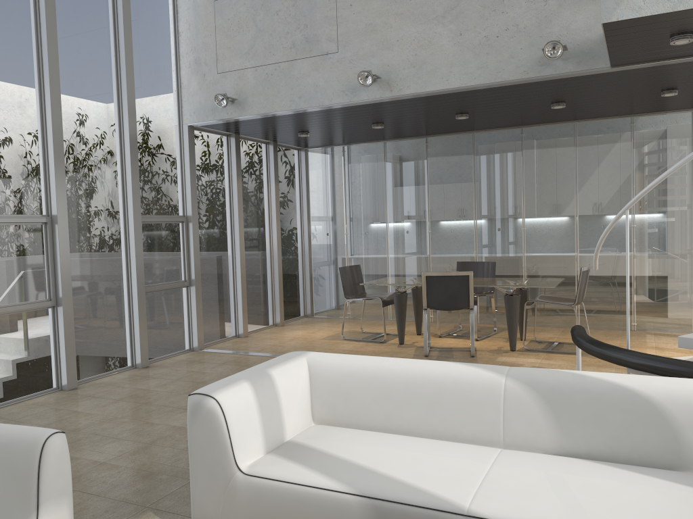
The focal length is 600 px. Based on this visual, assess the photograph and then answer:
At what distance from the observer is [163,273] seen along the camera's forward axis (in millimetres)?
6829

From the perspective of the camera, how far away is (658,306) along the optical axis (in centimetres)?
745

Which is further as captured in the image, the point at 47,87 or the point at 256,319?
the point at 256,319

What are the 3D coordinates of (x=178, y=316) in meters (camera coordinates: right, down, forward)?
(-1.97, 0.67, 7.04)

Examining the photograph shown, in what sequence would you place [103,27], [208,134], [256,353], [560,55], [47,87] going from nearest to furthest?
[560,55] < [47,87] < [103,27] < [256,353] < [208,134]

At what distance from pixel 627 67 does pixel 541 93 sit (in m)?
1.05

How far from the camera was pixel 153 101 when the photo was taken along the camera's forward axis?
6704 millimetres

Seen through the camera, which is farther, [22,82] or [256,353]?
[256,353]

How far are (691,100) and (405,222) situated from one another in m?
3.88

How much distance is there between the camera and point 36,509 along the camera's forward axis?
214 centimetres

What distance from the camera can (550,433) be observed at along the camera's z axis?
2698 mm

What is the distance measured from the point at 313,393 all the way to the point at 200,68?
4.92 meters

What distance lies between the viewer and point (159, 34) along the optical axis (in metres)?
6.79

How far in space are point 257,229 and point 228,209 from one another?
702 millimetres

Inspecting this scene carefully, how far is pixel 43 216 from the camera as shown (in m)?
5.46

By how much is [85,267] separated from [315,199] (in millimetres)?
4303

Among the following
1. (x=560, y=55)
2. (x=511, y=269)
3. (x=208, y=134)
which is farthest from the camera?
(x=511, y=269)

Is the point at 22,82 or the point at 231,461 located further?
the point at 22,82

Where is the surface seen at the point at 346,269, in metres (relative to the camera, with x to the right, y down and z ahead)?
(0.00, 0.13, 7.79)

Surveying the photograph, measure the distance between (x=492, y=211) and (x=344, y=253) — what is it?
7.68 feet

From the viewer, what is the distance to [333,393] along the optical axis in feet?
10.5

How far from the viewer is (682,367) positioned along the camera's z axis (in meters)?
2.98

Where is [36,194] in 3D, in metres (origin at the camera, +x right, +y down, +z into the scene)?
(-2.79, -0.58, 5.40)
